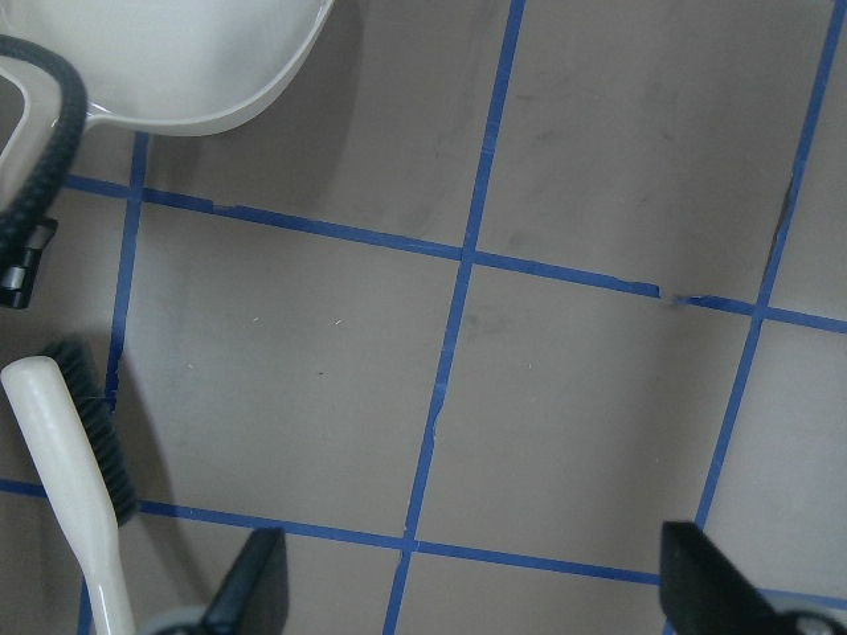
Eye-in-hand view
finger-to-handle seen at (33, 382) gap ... 14 inches
